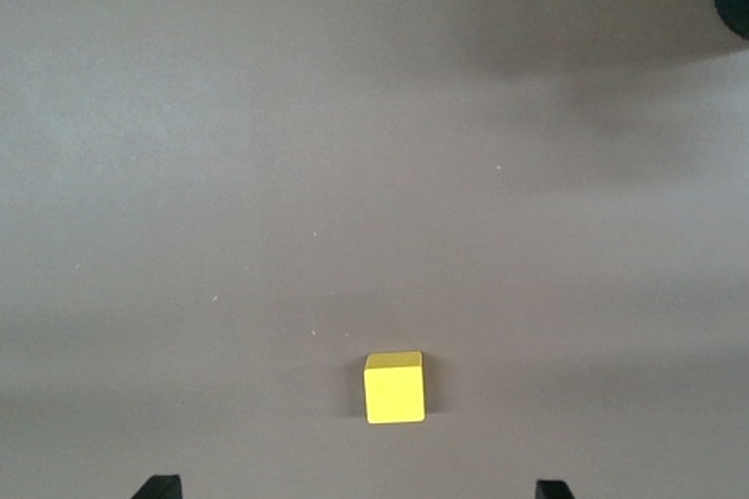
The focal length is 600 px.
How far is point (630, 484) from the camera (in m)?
0.570
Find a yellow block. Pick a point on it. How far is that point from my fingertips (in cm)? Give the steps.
Where the fingertips would meet: at (364, 495), depth ≈ 16.4 cm
Yellow block: at (394, 388), depth ≈ 50.3 cm
Ahead = object depth − fingertip depth = 50.3 − 16.4 = 33.9 cm
Right of the fingertips ≈ 0.3 cm
Down from the fingertips ≈ 3.4 cm
Total distance = √(ahead² + right² + down²) = √(33.9² + 0.3² + 3.4²) = 34.1 cm
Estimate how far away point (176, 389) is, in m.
0.568
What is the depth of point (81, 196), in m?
0.539
